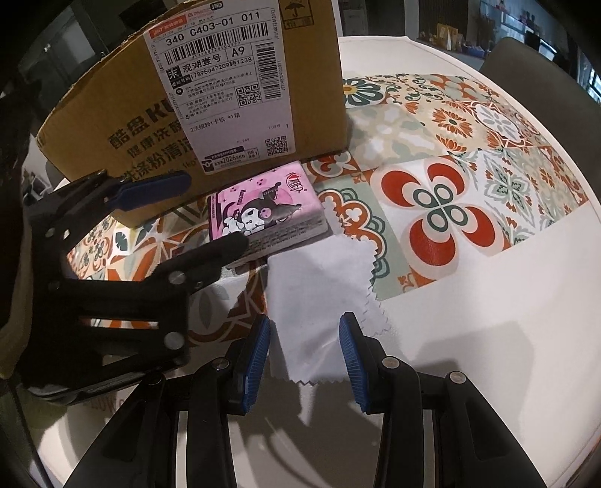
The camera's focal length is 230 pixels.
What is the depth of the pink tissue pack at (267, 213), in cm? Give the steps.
True size ≈ 6.6 cm
Endpoints: (210, 236), (315, 194)
Size in pixels = sqrt((315 - 210)^2 + (236 - 194)^2) = 113 px
Distance = focal length * true size / size in pixels = 230 * 6.6 / 113 = 13.4 cm
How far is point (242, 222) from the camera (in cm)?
12.8
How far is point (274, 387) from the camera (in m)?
0.116
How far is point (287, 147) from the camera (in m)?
0.158
